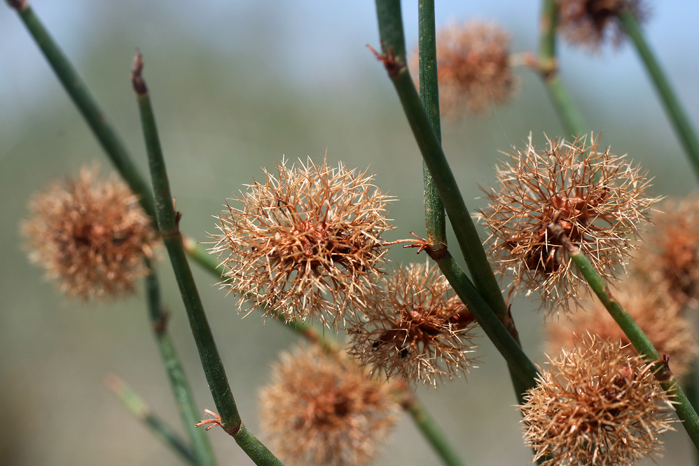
Query: Confirm or deny: the brown seed pod seen at [305, 241] is wider than 3 centimeters. Answer yes or no.
Result: no
Query: The green stem seen at [190, 287] to the brown seed pod seen at [305, 241], how far? Report lengths in centimetres. Round it.
Result: 1 centimeter
